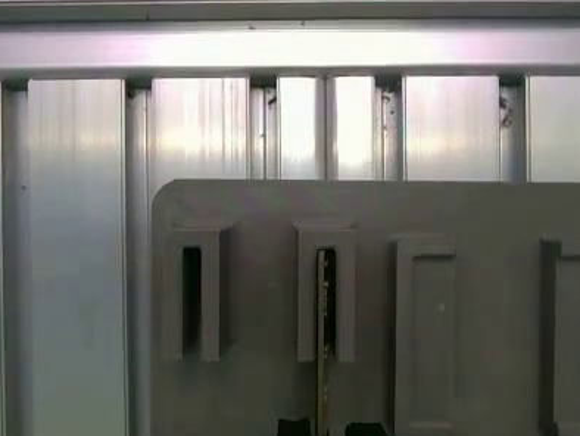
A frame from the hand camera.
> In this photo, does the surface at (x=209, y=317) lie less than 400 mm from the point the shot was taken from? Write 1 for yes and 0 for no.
1
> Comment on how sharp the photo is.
The photo is somewhat soft and grainy, with fine details slightly blurred.
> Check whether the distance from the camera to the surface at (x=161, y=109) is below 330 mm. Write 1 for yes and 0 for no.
1
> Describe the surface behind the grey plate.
It is a silvery metal surface with long parallel grooves, like aluminium profile.
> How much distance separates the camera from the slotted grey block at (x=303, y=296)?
Approximately 159 mm.
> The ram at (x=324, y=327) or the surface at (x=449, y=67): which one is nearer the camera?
The ram at (x=324, y=327) is nearer.
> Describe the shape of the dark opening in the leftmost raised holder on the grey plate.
It is a narrow, upright rectangular slot.
